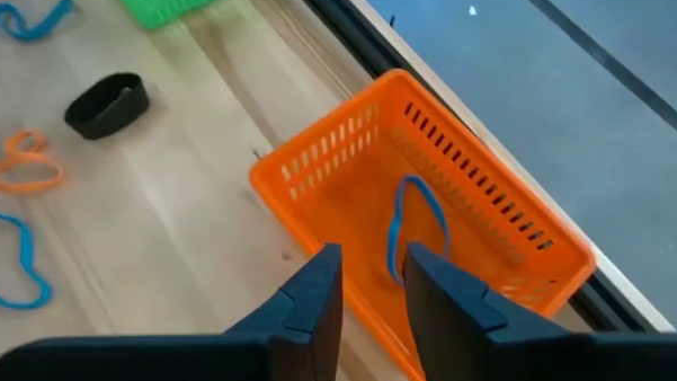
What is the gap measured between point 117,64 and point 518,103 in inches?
48.39

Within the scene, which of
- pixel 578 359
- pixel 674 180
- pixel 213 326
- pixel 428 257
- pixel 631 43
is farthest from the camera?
pixel 631 43

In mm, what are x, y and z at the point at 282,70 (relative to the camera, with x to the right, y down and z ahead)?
(-43, -92, 283)

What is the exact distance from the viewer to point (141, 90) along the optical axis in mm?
253

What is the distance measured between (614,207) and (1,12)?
1.366m

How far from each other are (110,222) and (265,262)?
4.07 inches

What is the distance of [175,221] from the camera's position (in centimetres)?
23.7

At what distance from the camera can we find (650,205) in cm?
109.2

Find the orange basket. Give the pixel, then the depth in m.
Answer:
[312, 177], 0.233 m

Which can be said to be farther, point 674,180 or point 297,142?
point 674,180

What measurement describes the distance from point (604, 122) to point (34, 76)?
144.5 centimetres

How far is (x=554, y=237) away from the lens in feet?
0.628

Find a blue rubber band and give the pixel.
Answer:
(409, 222)

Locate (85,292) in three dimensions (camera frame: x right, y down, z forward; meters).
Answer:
(-0.152, 0.061, 0.219)

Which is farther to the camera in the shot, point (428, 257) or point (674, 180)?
point (674, 180)

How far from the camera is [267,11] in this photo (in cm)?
30.3

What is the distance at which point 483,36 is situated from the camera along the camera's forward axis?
1.303m

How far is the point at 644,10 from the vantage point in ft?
4.594

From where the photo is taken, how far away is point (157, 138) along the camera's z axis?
25.8cm
